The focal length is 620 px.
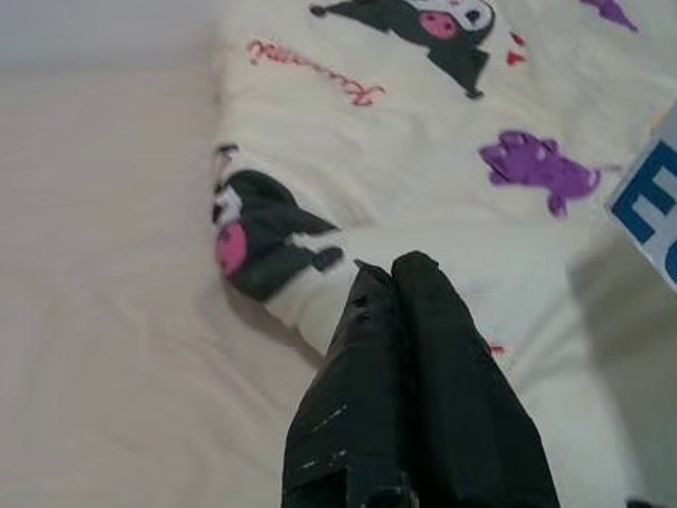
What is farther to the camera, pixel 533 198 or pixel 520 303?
pixel 533 198

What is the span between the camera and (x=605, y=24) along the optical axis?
0.735m

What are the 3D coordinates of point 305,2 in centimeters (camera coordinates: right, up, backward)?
(-3.8, 28.9, -69.1)

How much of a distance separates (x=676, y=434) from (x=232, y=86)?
469mm

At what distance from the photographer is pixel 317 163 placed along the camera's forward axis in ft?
1.651

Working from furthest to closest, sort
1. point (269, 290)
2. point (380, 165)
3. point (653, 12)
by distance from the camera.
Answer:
point (653, 12) > point (380, 165) > point (269, 290)

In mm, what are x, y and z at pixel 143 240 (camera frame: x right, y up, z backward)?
(-164, 12, -516)

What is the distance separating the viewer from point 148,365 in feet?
1.378

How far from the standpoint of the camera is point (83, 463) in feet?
1.203

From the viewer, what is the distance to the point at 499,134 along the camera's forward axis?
560mm

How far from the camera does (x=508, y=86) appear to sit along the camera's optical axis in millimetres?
628

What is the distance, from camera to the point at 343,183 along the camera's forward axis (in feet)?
1.588

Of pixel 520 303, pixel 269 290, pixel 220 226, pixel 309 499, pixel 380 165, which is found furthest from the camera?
pixel 380 165

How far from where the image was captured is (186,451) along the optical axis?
1.221 feet

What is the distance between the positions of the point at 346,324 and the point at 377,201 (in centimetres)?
38.9

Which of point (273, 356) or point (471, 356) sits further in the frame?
point (273, 356)

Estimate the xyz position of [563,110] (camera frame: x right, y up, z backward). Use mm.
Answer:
(219, 140, -596)

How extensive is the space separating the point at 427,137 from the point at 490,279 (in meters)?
0.234

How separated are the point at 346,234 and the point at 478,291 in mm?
89

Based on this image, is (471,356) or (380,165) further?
(380,165)

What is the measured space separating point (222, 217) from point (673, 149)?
1.008ft

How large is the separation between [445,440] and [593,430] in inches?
10.84

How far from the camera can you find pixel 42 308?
46.1cm
